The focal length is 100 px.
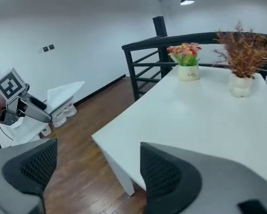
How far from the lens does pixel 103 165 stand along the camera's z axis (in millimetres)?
1033

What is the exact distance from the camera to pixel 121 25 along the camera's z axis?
246.9 cm

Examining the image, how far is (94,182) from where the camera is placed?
2.840 ft

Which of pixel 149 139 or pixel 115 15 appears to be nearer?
pixel 149 139

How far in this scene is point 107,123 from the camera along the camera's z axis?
62.22 inches

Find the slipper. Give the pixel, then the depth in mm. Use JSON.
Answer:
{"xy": [60, 120], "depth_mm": 1581}

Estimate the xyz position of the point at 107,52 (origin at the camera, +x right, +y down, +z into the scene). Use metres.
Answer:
(-0.629, -1.409, 2.363)

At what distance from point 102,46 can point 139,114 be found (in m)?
2.47

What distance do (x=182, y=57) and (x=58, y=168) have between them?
1.58 m

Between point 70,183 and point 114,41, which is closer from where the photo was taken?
point 70,183

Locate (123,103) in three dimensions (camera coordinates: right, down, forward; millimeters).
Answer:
(-193, -64, 1996)

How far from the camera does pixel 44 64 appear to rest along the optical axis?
52.71 inches

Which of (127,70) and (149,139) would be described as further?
(127,70)

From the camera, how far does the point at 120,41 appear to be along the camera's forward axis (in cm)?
257.6

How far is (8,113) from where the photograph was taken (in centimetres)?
14.6

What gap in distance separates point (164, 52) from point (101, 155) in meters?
1.95

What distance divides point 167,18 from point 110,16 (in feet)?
11.97

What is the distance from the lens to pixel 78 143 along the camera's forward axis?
1278 millimetres
